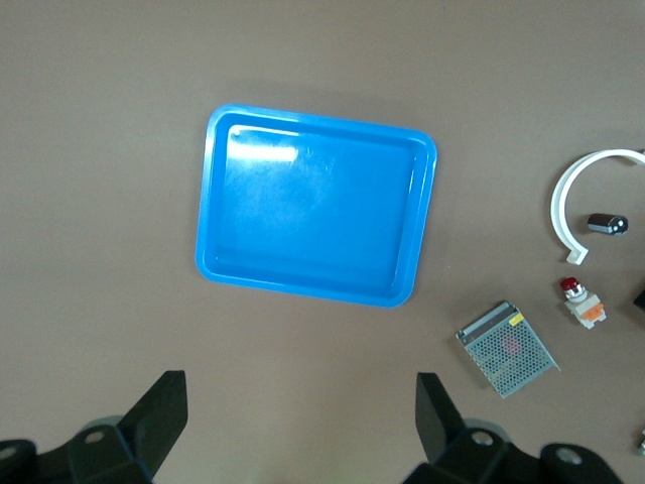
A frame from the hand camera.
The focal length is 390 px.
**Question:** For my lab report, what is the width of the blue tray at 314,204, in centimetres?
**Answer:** approximately 33.2 centimetres

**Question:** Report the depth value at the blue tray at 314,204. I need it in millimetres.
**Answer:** approximately 603 millimetres

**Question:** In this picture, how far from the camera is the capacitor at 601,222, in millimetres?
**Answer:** approximately 570 millimetres

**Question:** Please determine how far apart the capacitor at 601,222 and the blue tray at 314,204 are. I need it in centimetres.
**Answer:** approximately 42.5 centimetres

